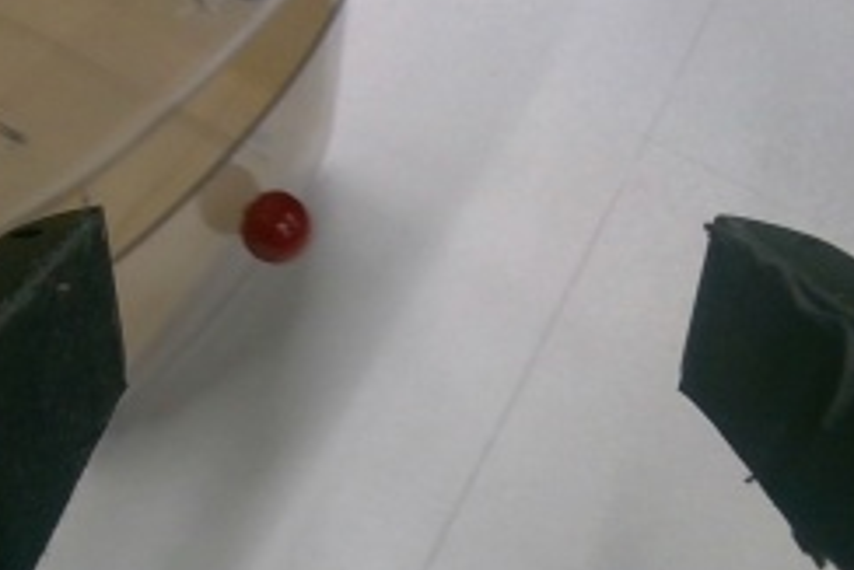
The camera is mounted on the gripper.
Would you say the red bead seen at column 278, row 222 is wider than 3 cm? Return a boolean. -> False
